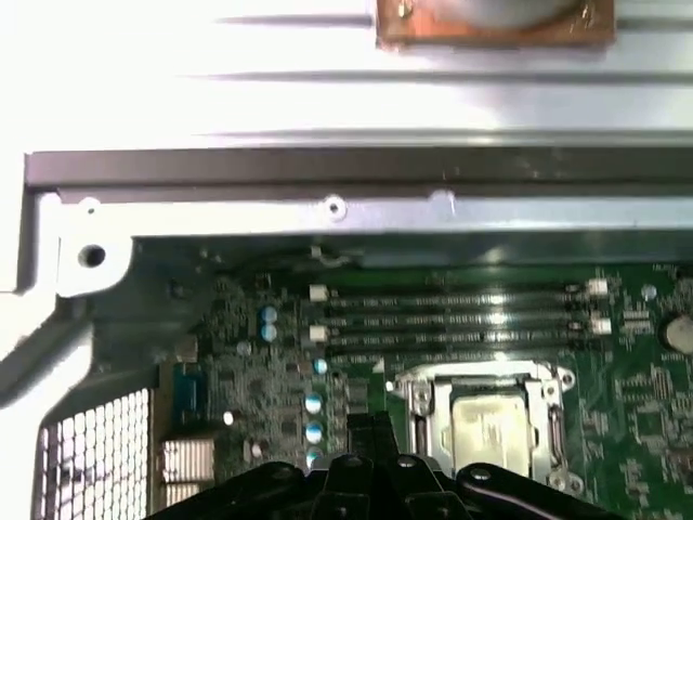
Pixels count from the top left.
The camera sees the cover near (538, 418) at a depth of 22.5 cm.
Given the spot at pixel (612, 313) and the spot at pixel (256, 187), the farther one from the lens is the spot at pixel (612, 313).
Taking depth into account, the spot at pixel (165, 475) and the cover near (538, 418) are 18.7 cm apart.
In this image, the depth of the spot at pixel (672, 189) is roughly 9.2 cm.
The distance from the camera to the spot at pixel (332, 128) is 26.9 cm.
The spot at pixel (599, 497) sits 22.8 cm from the camera.
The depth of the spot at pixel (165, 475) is 19.4 cm.
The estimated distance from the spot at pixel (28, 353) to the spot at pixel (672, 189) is 14.4 cm.
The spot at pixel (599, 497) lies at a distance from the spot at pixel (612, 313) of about 9.9 cm.
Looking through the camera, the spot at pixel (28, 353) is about 9.2 cm away.
